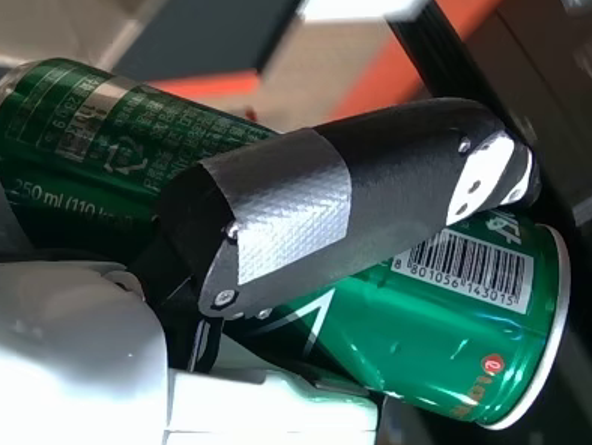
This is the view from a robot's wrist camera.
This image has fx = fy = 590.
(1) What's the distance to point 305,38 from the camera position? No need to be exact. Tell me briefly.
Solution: Around 1831 millimeters.
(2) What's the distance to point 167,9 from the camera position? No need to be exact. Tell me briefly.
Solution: Around 405 millimeters.
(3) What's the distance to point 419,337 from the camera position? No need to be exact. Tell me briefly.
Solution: Around 123 millimeters.
